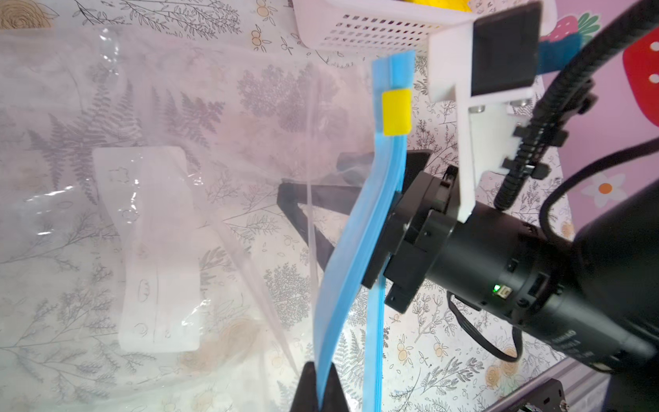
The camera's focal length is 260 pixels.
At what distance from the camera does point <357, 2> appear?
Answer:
Approximately 0.231 m.
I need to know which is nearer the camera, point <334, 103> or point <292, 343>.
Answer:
Point <292, 343>.
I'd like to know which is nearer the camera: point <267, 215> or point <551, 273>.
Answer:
Point <551, 273>.
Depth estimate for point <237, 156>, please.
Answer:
Approximately 0.273 m.
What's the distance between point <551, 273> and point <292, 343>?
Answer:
Approximately 0.223 m.
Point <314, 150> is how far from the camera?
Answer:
Approximately 0.310 m.
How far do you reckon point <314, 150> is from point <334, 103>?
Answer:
Approximately 0.066 m.
